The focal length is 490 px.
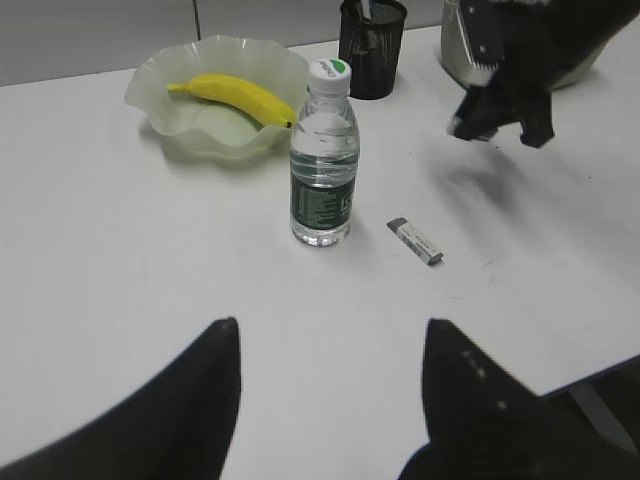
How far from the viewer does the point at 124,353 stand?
0.383 meters

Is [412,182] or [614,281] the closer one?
[614,281]

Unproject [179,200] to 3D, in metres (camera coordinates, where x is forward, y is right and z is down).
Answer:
(0.501, -0.143, -0.022)

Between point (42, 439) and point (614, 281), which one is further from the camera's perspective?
point (614, 281)

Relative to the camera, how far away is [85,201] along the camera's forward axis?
0.493 metres

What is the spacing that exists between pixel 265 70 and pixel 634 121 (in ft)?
1.564

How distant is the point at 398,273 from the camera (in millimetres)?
452

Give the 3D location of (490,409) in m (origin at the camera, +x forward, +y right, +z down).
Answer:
(0.079, 0.027, 0.030)

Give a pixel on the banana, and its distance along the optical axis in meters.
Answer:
(241, 97), 0.581 meters

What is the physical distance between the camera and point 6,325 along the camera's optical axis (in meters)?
0.395

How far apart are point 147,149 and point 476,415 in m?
0.530

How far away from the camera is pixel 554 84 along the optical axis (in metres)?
0.406

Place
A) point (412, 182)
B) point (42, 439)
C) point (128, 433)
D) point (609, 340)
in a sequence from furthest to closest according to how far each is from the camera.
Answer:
1. point (412, 182)
2. point (609, 340)
3. point (42, 439)
4. point (128, 433)

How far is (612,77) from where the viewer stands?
0.711m

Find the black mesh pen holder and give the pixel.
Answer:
(372, 51)

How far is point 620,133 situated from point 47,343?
0.663 m

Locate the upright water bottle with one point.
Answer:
(322,170)

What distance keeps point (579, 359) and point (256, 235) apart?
297 mm

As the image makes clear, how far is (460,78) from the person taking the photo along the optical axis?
0.672 m

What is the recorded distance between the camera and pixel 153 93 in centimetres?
57.3
